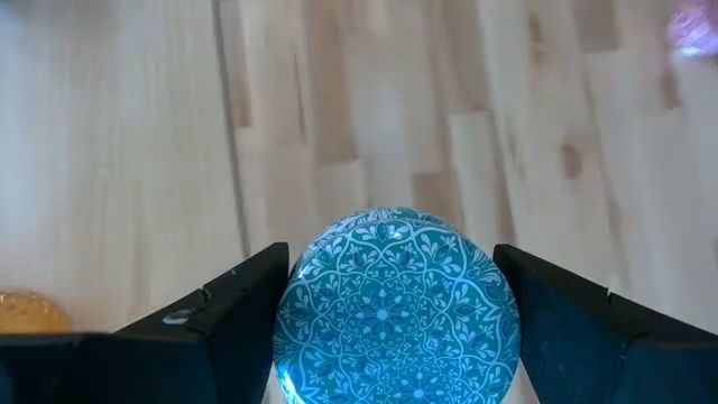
<question>How much depth separates the point at (494, 334) from the point at (481, 233)?</question>
<answer>247 millimeters</answer>
<question>Camera distance of the pale blue patterned holder near (395, 303)?</question>
<answer>82 millimeters</answer>
<question>Which one is deeper in the image, the point at (84, 198) or the point at (301, 230)?</question>
<answer>the point at (301, 230)</answer>
<question>Q: distance between the pale blue patterned holder near (395, 303) and the point at (481, 233)?</question>
<answer>267 millimeters</answer>
<question>Could you estimate how far the point at (470, 145) is from the camera?</question>
<answer>335 millimeters</answer>
<question>Need depth of the point at (467, 109) from the camera.</question>
<answer>338 millimeters</answer>
<question>Work out how far the point at (470, 145) is from the point at (467, 109).</question>
<answer>34 millimeters</answer>
<question>How far into the scene is the point at (525, 57), counting from the camera?</question>
<answer>343 millimeters</answer>
